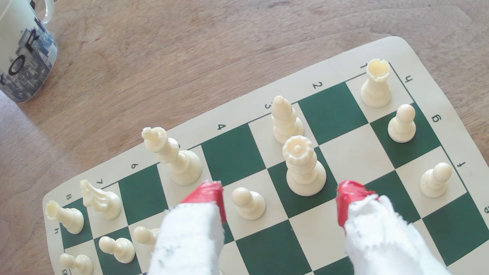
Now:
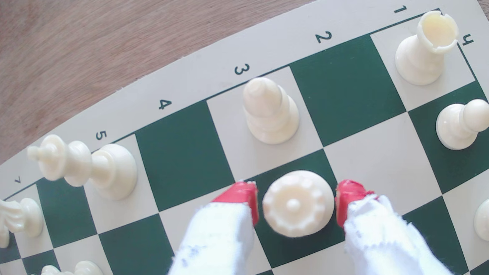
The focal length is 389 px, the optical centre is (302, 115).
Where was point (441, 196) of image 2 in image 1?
[394, 170]
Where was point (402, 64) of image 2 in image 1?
[364, 96]
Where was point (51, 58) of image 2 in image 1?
[133, 101]
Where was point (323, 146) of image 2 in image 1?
[318, 145]
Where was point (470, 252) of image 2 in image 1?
[420, 206]
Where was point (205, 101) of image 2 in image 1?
[247, 124]
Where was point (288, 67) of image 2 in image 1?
[297, 103]
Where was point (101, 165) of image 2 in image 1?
[181, 156]
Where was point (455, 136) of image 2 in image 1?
[399, 132]
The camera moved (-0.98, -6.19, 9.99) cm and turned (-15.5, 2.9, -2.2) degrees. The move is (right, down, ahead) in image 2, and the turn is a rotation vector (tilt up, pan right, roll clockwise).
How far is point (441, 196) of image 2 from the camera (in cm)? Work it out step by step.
Same point in image 1: (394, 170)
Lens distortion: too large to triangulate
Depth ≈ 14.7 cm
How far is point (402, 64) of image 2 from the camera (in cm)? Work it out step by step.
Same point in image 1: (364, 96)
Lens distortion: small
Without the rotation = (364, 96) rotated by (15.5, -2.9, 2.2) degrees = (349, -11)
Parallax in y = -11 - 64 = -75 px
Pixels from centre = -11 - 115 = -126 px
Depth = (focal length · move down - pixels from centre · move ahead) / parallax = (389 · (-6.19) - (-126) · 9.99) / (-75) = (-2407.91 - (-1258.74)) / (-75) = -1149.17 / (-75) = 15.3 cm
